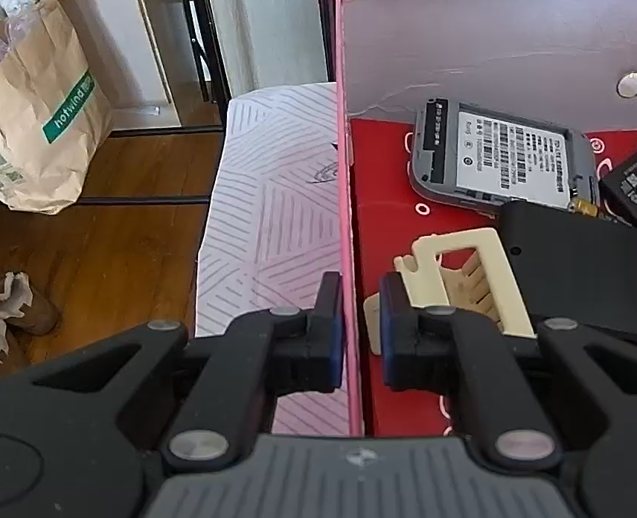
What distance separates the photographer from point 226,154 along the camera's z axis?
0.323 metres

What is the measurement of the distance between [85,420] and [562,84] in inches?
11.29

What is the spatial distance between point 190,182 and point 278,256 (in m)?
1.012

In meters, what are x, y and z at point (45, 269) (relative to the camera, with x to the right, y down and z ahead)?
(-0.596, 0.043, 1.119)

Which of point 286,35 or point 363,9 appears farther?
point 286,35

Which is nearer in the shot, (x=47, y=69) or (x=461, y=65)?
(x=461, y=65)

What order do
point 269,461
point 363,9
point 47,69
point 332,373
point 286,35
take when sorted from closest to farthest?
point 269,461, point 332,373, point 363,9, point 47,69, point 286,35

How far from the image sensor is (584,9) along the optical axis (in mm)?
238

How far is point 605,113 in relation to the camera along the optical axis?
28.6 cm

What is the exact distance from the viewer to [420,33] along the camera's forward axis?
25.2cm

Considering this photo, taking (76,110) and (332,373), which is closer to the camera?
(332,373)

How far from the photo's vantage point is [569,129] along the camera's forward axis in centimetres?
26.9

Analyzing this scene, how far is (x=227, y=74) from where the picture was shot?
3.666ft

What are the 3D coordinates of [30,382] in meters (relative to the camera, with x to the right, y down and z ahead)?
(-0.042, 0.020, 0.073)

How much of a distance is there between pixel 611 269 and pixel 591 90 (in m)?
0.119

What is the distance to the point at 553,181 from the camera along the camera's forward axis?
255mm

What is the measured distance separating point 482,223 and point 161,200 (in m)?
1.038

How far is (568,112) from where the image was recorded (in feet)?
0.933

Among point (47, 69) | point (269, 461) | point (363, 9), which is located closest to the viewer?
point (269, 461)

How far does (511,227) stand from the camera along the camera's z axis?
0.229m

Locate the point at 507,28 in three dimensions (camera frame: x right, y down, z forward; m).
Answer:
(0.095, -0.113, 0.249)

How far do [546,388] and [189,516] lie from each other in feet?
0.194

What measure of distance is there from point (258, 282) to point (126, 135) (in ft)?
3.921
